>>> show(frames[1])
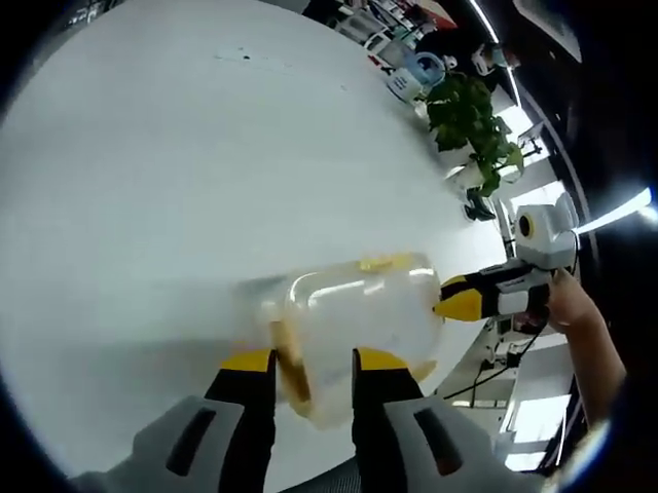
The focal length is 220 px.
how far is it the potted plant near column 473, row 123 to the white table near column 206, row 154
~597 millimetres
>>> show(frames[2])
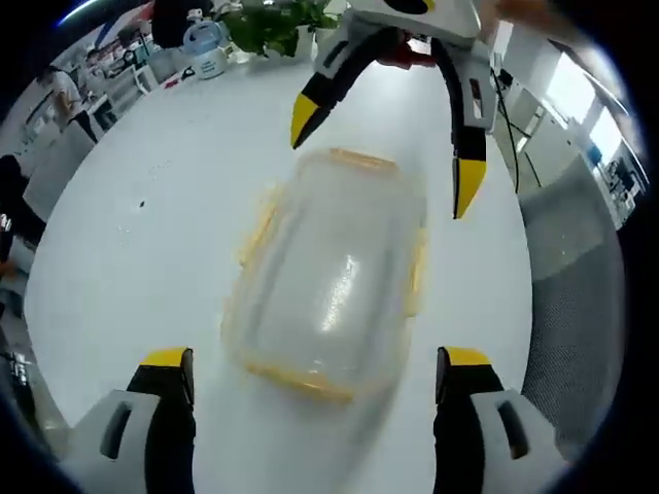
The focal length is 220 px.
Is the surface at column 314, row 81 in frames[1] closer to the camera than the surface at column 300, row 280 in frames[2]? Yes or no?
no
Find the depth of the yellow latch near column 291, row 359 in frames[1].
~107 millimetres
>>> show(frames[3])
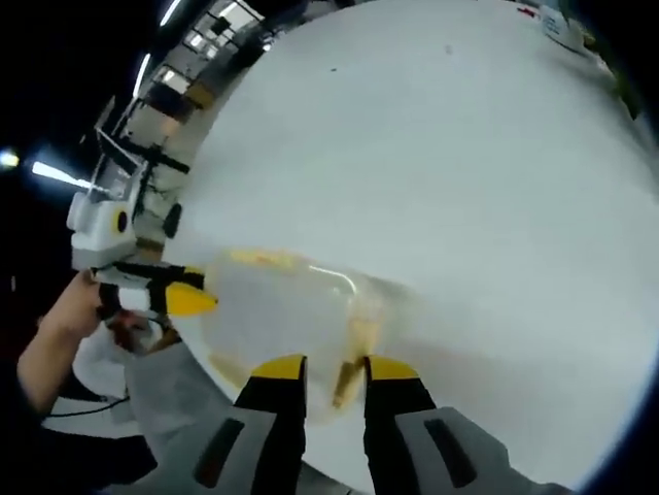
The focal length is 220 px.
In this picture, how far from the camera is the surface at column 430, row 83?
~202 millimetres
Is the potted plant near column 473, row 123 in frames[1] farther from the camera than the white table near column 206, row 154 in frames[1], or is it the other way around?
the potted plant
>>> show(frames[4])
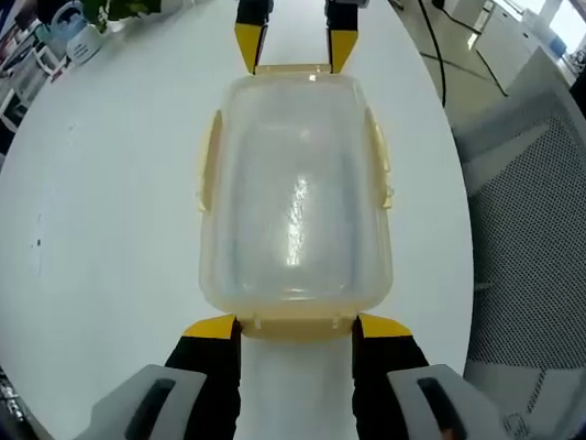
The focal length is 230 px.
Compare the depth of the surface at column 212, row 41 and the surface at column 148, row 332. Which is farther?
the surface at column 212, row 41
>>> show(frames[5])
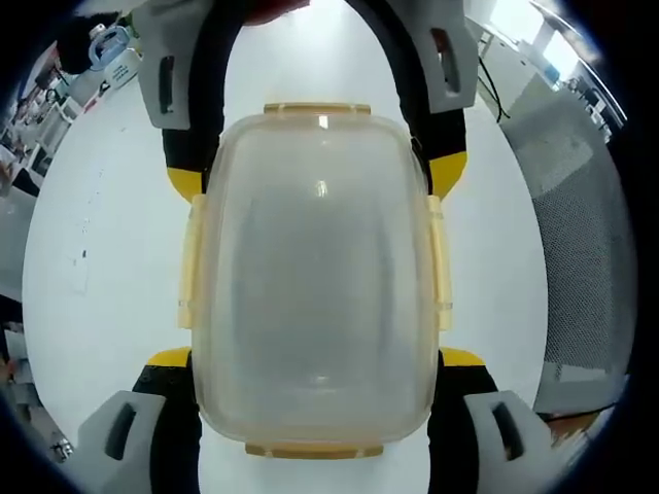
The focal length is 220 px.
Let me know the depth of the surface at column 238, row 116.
~199 millimetres
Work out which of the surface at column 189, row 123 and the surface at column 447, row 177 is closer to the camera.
the surface at column 189, row 123
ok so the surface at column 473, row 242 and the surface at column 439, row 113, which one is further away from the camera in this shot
the surface at column 473, row 242
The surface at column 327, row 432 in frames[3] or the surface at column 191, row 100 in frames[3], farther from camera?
the surface at column 191, row 100 in frames[3]
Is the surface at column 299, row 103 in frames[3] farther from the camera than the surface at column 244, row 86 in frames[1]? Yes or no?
yes
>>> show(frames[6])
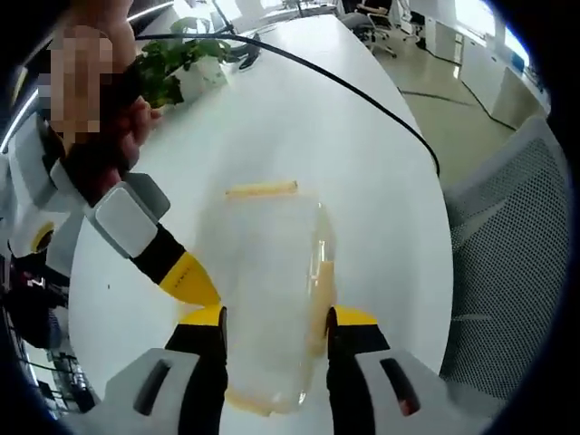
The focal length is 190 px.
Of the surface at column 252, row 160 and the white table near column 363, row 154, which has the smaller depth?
the white table near column 363, row 154
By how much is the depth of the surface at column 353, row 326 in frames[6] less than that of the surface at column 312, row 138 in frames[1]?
177 millimetres
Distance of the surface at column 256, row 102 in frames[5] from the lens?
~205 millimetres
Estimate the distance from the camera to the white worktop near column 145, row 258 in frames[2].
~214 millimetres
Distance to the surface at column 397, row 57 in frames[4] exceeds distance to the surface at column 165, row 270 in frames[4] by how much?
~73 millimetres
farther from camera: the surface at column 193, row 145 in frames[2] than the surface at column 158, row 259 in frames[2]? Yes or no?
yes
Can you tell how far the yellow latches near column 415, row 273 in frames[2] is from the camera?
~211 millimetres
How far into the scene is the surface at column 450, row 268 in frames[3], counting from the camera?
~162 millimetres
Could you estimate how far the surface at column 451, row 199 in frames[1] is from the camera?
~519 millimetres
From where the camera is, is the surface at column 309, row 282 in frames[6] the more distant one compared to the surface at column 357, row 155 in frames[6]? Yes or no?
no
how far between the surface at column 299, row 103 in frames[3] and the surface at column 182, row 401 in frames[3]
~574 millimetres
